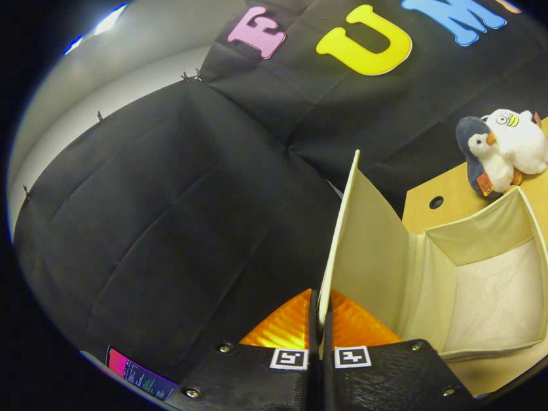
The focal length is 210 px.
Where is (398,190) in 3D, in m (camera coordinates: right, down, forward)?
(0.548, -0.078, 0.838)

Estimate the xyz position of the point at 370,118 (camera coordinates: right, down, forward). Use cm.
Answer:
(35.2, -39.2, 70.2)

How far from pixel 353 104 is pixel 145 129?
0.833 metres

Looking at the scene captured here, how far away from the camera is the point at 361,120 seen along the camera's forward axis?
0.728 m

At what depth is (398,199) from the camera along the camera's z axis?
868 millimetres

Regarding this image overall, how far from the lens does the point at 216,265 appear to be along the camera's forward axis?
2.133 feet

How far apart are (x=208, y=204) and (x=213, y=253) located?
0.189m

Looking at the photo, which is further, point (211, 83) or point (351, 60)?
point (211, 83)

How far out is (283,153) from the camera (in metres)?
0.926

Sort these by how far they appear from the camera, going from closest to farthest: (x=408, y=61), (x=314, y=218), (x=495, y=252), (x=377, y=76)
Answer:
1. (x=495, y=252)
2. (x=408, y=61)
3. (x=377, y=76)
4. (x=314, y=218)

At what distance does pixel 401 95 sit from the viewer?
0.571 meters

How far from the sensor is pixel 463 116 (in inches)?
18.29

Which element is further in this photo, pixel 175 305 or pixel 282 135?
pixel 282 135

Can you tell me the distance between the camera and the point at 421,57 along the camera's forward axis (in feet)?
1.380

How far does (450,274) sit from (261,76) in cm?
105.8

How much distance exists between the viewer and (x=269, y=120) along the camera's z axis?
37.24 inches

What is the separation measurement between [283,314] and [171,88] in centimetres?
115.6
